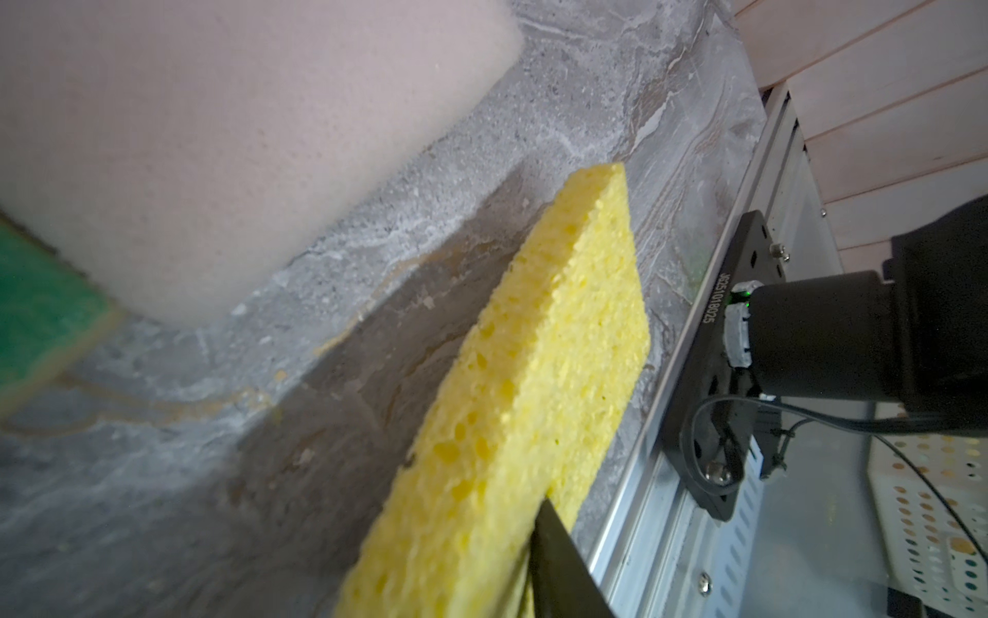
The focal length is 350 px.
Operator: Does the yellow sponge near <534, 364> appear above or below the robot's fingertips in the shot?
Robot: above
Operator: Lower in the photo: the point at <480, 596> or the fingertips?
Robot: the point at <480, 596>
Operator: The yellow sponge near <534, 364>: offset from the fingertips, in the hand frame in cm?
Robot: right by 1.0 cm, then up by 4.8 cm, then back by 0.4 cm
